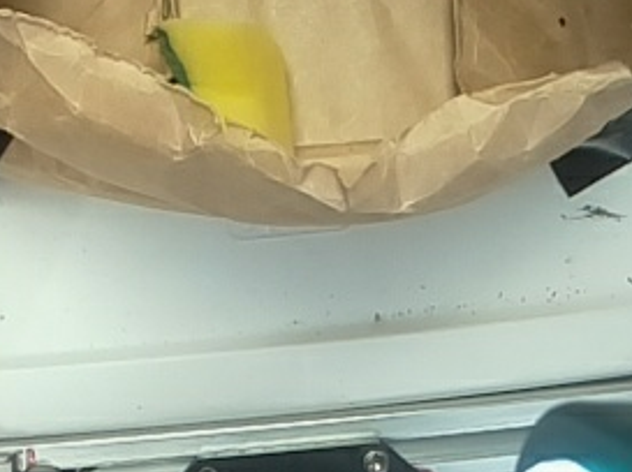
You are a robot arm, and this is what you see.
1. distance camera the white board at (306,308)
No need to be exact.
That's 28 centimetres.
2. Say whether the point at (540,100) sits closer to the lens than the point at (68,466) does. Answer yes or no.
Yes
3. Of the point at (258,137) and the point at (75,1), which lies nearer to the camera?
The point at (258,137) is the nearer one.
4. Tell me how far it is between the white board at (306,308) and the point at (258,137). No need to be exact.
Approximately 13 centimetres.
